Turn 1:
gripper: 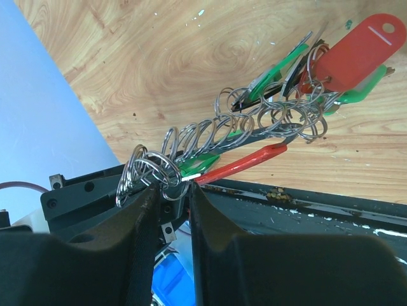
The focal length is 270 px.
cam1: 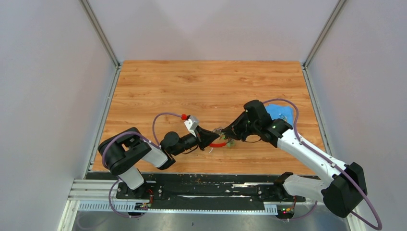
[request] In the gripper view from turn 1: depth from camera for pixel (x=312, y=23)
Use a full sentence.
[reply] Measured from the camera, pixel (x=312, y=23) is 0.201 meters away.
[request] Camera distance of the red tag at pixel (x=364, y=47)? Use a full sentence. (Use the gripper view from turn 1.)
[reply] In camera coordinates, the red tag at pixel (x=364, y=47) has a depth of 0.145 meters.
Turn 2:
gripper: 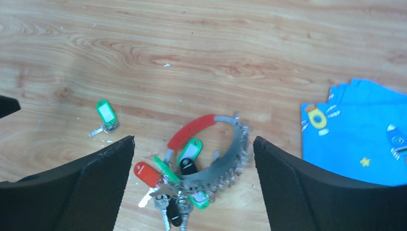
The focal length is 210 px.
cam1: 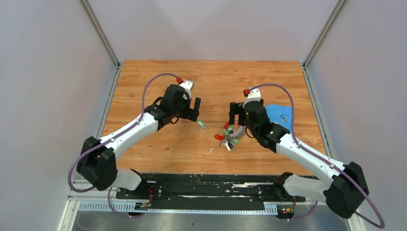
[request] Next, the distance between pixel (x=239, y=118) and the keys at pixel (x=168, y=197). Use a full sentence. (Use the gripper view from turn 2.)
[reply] Between pixel (x=239, y=118) and the keys at pixel (x=168, y=197), the distance is 0.155 meters.
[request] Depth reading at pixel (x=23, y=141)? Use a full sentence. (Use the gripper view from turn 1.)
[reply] The camera sees pixel (x=23, y=141) at a depth of 0.652 meters.
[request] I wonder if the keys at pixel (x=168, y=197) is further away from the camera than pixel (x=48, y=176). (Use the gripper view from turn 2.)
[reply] yes
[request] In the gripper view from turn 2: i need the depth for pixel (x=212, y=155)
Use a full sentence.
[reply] From the lens, pixel (x=212, y=155) is about 0.305 meters away.
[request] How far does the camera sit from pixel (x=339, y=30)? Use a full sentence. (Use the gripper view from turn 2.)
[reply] Pixel (x=339, y=30) sits 0.333 meters from the camera.
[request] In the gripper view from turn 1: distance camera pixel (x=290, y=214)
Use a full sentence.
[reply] Seen from the camera, pixel (x=290, y=214) lies at a depth of 0.353 meters.
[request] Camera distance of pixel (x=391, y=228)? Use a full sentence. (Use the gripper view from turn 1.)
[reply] The distance from the camera to pixel (x=391, y=228) is 0.267 meters.
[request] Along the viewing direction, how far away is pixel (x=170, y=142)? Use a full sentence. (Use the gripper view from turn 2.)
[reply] From the lens, pixel (x=170, y=142) is about 0.312 meters away.
